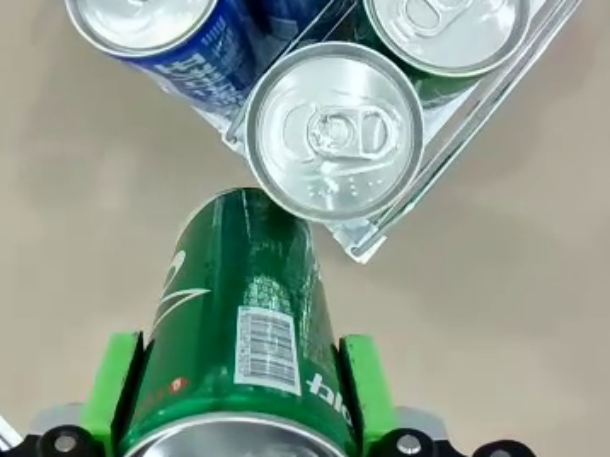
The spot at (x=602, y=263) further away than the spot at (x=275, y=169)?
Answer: yes
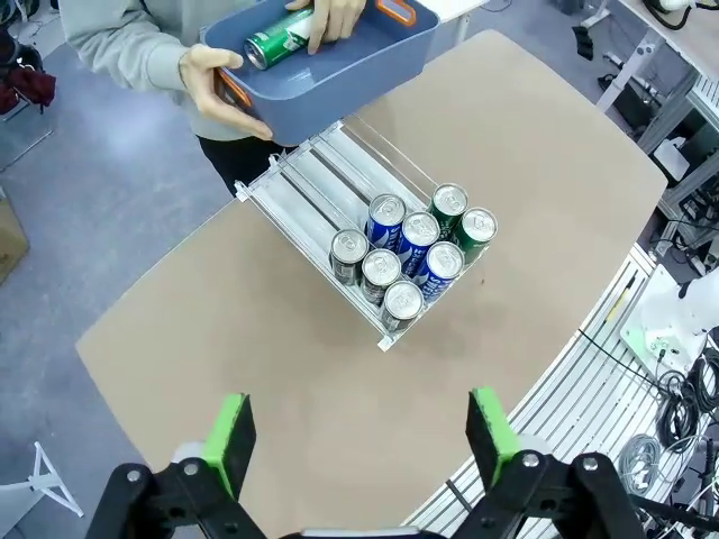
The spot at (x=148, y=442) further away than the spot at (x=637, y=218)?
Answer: no
